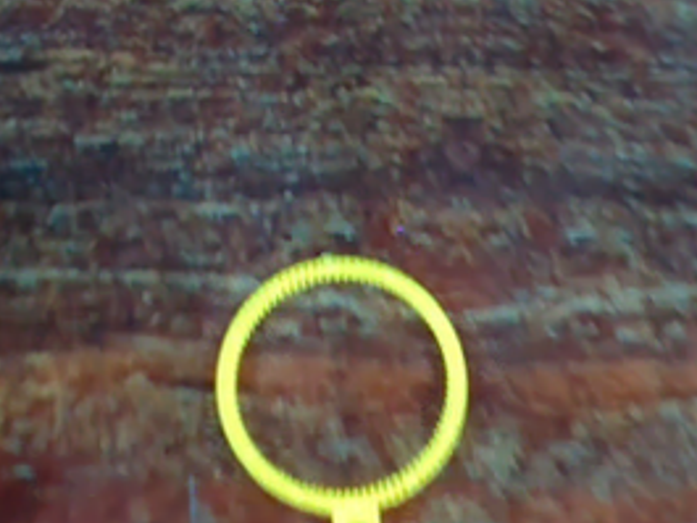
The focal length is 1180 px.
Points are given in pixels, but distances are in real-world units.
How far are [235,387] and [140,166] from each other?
0.058 m

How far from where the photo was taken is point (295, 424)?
11.25 inches

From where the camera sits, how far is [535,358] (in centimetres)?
28.8

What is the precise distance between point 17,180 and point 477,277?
0.112 m

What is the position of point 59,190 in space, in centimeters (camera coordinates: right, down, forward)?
(-6.9, -1.7, 28.3)

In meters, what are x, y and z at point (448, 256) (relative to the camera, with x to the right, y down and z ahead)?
(0.024, -0.001, 0.287)

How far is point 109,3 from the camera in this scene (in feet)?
0.928

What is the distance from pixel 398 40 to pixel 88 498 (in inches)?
5.23

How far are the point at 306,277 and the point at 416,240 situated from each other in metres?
0.028

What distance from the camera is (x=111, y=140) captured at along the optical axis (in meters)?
0.284

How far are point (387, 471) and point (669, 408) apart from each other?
7.0 centimetres

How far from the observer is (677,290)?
11.38 inches

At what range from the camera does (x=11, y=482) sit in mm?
283

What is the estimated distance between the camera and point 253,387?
285mm

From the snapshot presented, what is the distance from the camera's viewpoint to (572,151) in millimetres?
288

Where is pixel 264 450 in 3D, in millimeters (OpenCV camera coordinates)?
(-20, 46, 285)

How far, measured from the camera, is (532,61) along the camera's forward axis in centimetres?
28.7

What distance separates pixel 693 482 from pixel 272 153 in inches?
5.12
